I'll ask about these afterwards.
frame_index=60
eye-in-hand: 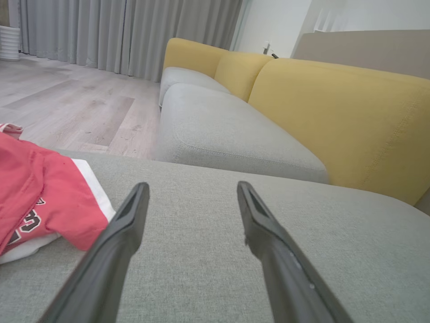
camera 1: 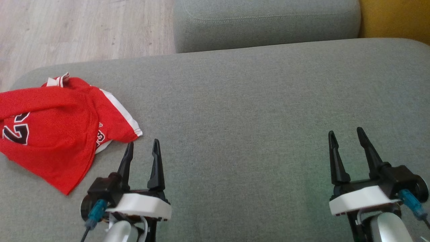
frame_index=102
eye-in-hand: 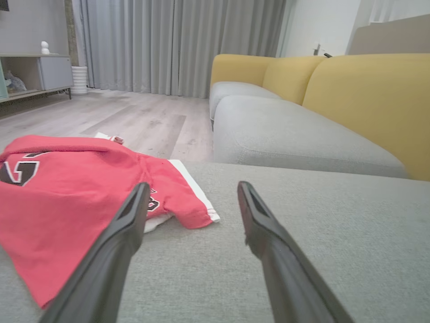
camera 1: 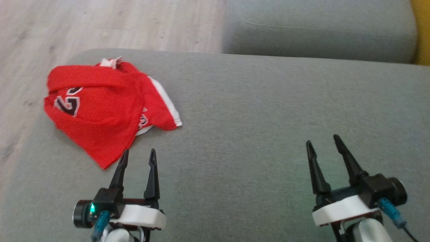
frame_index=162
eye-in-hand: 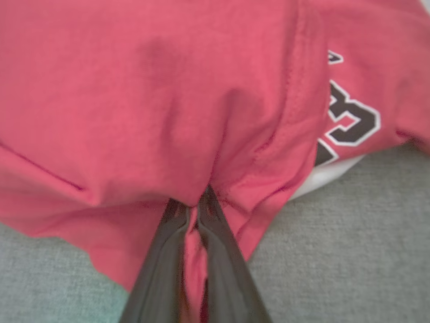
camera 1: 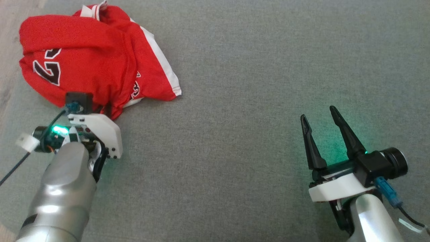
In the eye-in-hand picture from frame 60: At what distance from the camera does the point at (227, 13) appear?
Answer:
The z-distance from the camera to the point at (227, 13) is 324.7 cm.
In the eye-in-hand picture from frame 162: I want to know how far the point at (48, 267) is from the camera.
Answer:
Seen from the camera, the point at (48, 267) lies at a depth of 9.0 cm.
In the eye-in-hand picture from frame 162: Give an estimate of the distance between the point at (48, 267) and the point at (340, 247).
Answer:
distance from the point at (48, 267) to the point at (340, 247) is roughly 12.7 cm
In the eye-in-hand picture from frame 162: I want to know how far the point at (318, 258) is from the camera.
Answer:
Looking through the camera, the point at (318, 258) is about 8.8 cm away.
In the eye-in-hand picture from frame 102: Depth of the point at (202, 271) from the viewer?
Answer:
The point at (202, 271) has a depth from the camera of 20.0 cm.
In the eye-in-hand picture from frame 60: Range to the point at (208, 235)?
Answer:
The distance from the camera to the point at (208, 235) comes out to 25.3 cm.
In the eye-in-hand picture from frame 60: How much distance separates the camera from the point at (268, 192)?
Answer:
The estimated depth of the point at (268, 192) from the camera is 40.0 cm.
